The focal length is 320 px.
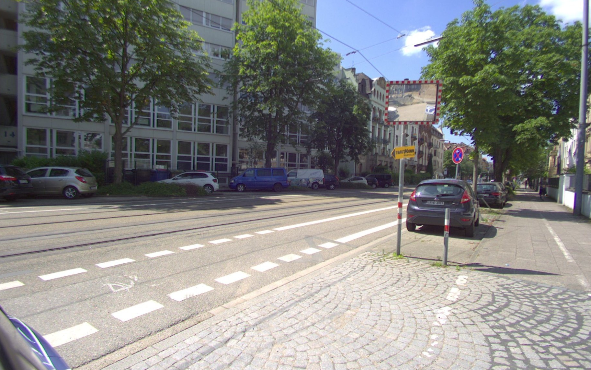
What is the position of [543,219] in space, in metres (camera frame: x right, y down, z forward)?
(10.18, 1.37, 13.37)

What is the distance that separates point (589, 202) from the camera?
1304 cm

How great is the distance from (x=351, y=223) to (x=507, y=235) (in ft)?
14.1

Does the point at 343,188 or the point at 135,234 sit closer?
the point at 135,234

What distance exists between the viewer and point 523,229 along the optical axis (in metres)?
9.97

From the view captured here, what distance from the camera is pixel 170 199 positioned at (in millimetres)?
17244

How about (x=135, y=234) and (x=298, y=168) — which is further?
(x=298, y=168)

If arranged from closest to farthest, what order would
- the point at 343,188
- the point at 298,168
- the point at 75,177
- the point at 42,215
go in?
the point at 42,215
the point at 75,177
the point at 343,188
the point at 298,168

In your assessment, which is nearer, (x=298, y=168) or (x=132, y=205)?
(x=132, y=205)

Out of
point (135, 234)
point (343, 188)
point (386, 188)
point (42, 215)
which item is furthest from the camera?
point (386, 188)

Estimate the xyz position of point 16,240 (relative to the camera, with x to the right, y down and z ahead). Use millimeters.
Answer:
(-5498, 1058, 6317)

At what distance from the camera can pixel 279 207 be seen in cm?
1479

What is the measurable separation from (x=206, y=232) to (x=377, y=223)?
5913 millimetres

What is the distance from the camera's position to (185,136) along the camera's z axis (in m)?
30.8

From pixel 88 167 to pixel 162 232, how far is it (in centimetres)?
1698

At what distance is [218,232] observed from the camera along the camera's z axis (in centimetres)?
809

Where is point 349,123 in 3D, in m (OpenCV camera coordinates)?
(5.84, -6.44, 34.74)

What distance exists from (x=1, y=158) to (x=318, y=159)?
114 ft

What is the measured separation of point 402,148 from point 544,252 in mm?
72923

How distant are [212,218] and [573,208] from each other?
18.0 m

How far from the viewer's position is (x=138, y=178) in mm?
23032

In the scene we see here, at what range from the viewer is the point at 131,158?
33233 mm

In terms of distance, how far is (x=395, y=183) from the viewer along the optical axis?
56.0 metres
